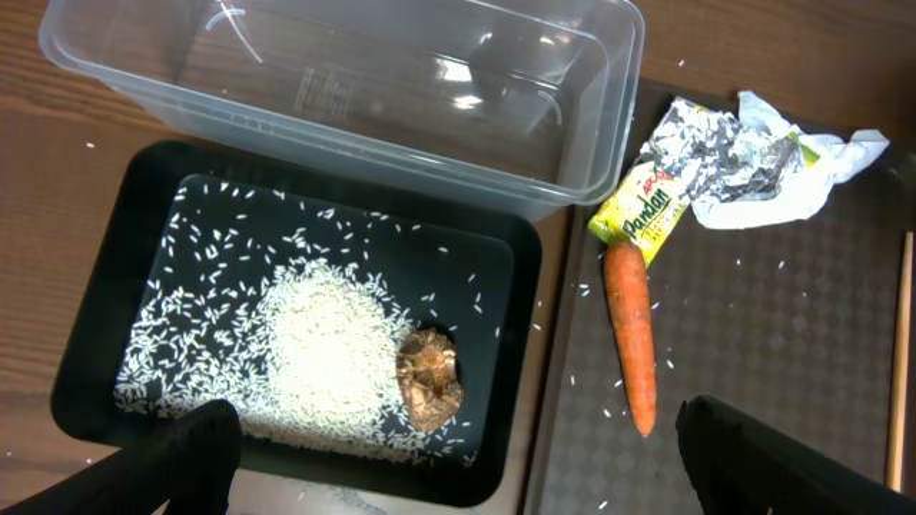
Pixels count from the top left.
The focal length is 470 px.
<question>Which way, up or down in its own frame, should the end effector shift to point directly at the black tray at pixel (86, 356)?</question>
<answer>down</answer>
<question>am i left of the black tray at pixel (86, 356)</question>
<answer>no</answer>
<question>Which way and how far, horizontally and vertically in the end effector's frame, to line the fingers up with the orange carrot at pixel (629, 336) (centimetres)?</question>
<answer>11.6 cm to the right, 11.8 cm down</answer>
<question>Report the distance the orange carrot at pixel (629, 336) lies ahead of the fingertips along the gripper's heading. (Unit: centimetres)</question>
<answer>19.3 cm</answer>
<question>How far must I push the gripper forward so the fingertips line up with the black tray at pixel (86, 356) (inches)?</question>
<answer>6.1 in</answer>
